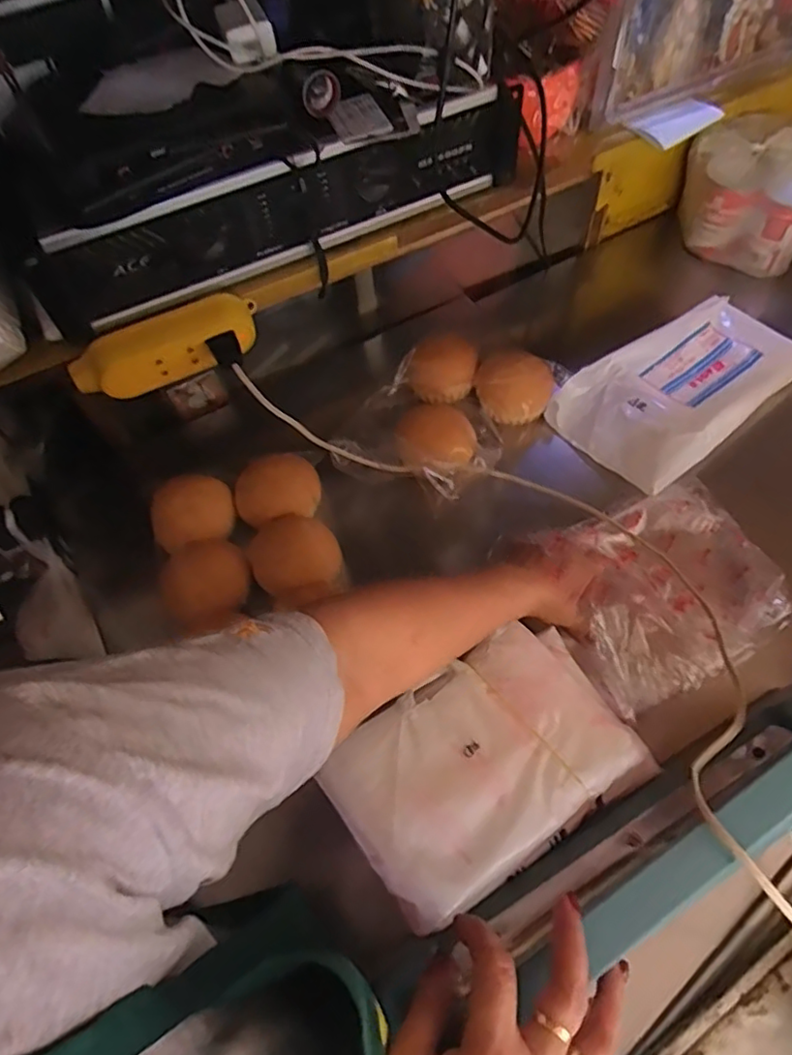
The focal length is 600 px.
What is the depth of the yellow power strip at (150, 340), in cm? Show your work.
Opposite edges: (71, 379), (255, 310)
Actual span ~ 18.5 cm
Span in pixels = sqrt((255 - 71)**2 + (379 - 310)**2) = 197 px
Depth = focal length * actual span / span in pixels = 600 * 18.5 / 197 = 56.3 cm
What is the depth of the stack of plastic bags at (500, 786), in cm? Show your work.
Opposite edges: (365, 857), (595, 687)
Actual span ~ 21.9 cm
Span in pixels = sqrt((595 - 365)**2 + (857 - 687)**2) = 286 px
Depth = focal length * actual span / span in pixels = 600 * 21.9 / 286 = 45.9 cm
